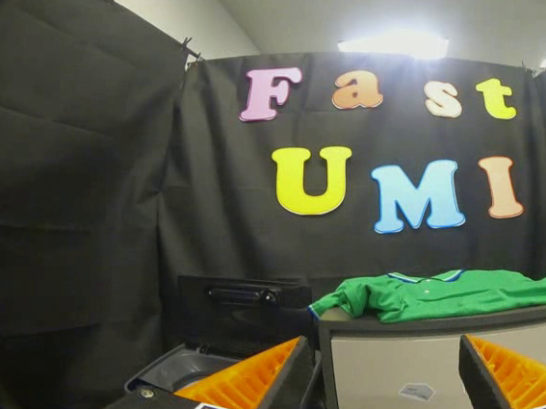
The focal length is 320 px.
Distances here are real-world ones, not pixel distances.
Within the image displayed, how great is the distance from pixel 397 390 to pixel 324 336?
0.115 meters

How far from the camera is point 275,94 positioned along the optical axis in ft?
4.631

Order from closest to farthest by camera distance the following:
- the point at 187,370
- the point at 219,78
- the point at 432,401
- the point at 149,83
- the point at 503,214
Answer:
the point at 432,401
the point at 187,370
the point at 503,214
the point at 149,83
the point at 219,78

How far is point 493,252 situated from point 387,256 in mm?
421

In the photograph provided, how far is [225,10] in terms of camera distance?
92.05 inches

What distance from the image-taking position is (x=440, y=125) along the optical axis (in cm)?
116.0

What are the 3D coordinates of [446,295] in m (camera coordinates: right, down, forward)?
(0.216, 0.140, 0.347)

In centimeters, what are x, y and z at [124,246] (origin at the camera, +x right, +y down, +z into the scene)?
(-57.4, 16.7, 108.3)

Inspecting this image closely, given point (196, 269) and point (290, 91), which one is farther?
point (290, 91)

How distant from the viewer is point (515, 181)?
3.213ft

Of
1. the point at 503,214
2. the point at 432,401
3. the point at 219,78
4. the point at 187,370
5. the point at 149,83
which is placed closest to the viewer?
the point at 432,401

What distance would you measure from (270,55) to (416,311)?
158.0 cm

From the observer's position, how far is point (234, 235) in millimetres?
1244

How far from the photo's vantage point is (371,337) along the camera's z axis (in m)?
0.308

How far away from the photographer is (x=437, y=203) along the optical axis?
1087mm

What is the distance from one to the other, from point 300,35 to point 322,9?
1.433 feet

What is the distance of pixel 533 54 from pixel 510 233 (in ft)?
8.459

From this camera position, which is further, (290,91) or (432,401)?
(290,91)

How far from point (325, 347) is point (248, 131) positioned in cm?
120.2

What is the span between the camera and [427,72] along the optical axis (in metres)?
1.267

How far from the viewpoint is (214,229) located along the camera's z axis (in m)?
1.247

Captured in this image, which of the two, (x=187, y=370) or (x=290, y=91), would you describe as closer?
(x=187, y=370)

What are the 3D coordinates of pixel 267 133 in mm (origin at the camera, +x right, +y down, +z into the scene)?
(-39, -353, 1367)
